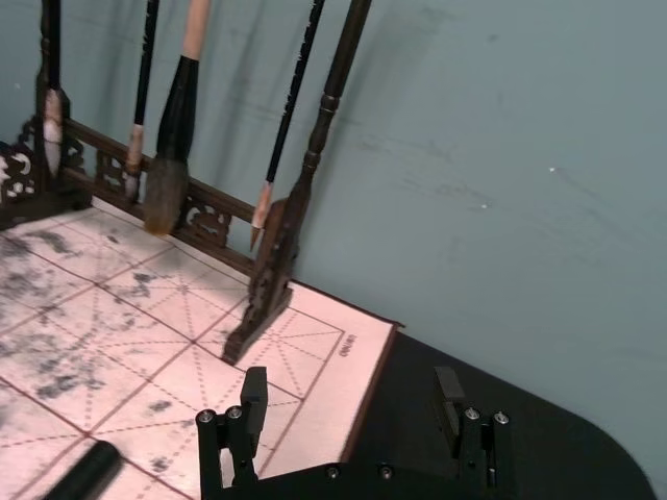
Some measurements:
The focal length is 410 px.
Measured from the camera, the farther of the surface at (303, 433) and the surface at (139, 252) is the surface at (139, 252).
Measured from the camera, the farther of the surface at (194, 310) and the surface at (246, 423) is the surface at (194, 310).
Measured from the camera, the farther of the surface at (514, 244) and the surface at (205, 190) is the surface at (514, 244).
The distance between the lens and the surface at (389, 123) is 38.1 cm.
